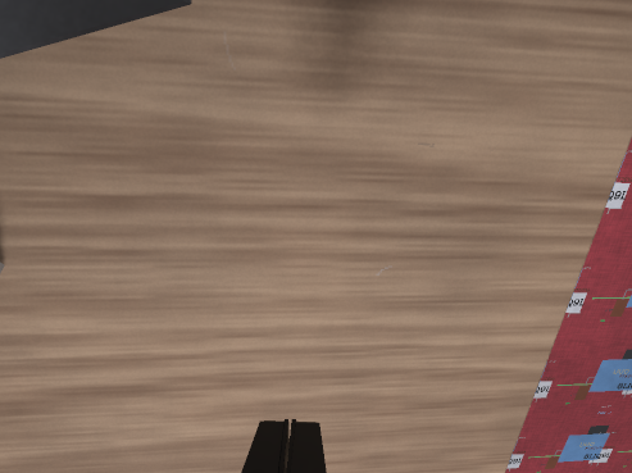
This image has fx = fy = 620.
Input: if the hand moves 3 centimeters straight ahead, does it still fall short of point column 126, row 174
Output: Yes.
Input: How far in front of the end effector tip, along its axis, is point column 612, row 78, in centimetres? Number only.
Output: 9.0
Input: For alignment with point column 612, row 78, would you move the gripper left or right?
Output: right
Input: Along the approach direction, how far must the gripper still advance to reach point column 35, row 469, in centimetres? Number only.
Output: 5.4
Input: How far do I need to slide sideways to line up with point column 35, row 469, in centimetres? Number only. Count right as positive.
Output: -10.5
